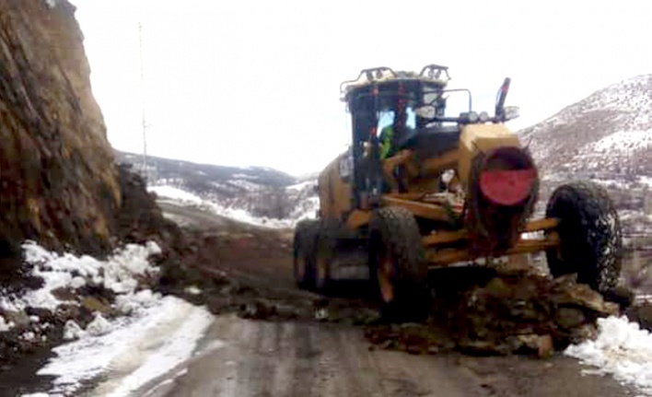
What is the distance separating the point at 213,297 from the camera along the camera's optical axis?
1169 centimetres

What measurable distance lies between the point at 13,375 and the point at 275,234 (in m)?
19.5

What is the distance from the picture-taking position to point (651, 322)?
28.4 feet

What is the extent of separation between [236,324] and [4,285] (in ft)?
9.07

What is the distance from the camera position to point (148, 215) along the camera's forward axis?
1638cm

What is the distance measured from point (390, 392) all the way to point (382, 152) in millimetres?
5338

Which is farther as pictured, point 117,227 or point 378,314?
point 117,227

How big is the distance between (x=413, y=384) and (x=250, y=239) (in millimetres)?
17136

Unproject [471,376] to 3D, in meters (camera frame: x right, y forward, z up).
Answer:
(1.28, 7.06, -1.56)

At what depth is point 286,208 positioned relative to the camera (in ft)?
166

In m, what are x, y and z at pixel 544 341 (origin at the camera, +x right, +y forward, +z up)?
(2.06, 7.58, -1.34)

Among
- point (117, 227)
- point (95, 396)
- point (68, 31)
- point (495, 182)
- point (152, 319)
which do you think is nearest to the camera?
point (95, 396)

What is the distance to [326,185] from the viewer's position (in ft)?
49.8

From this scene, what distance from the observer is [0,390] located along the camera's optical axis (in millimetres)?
6977

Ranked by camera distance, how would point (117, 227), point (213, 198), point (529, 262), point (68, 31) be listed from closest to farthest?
point (529, 262) < point (117, 227) < point (68, 31) < point (213, 198)

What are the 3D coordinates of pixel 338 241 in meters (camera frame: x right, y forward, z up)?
(0.21, 13.29, -0.71)

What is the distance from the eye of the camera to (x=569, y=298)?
8.03 metres

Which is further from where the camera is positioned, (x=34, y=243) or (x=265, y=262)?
(x=265, y=262)

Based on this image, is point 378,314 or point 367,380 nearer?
point 367,380

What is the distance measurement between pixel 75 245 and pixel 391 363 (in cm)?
623

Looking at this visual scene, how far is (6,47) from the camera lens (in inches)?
477

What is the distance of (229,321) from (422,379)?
3.66m

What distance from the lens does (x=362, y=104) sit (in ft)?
40.3
